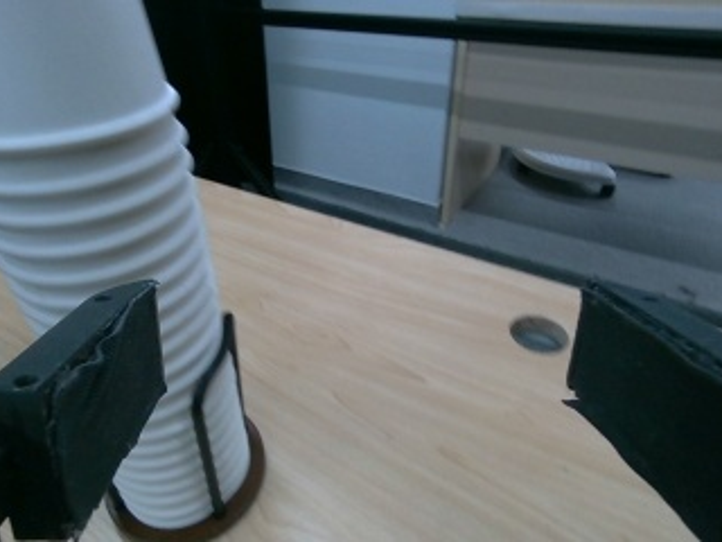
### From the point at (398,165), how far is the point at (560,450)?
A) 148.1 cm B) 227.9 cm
A)

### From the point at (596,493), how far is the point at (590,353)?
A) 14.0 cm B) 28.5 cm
B)

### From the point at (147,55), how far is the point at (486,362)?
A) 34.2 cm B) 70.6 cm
A)

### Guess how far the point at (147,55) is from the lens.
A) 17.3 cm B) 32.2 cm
A)

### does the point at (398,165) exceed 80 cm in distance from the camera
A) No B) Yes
B)

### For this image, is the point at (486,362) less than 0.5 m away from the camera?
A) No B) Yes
B)

